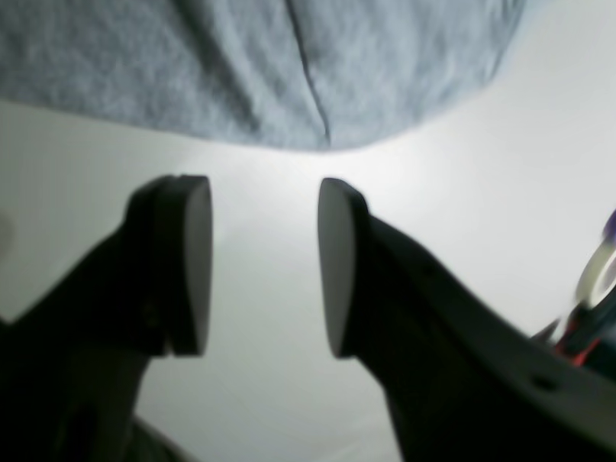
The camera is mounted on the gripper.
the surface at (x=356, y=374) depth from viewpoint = 14 inches
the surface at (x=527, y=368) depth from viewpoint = 2 inches
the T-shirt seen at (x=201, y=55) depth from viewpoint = 7 inches
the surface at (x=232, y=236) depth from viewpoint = 9 inches
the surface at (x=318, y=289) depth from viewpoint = 11 inches
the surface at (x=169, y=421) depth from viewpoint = 10 inches
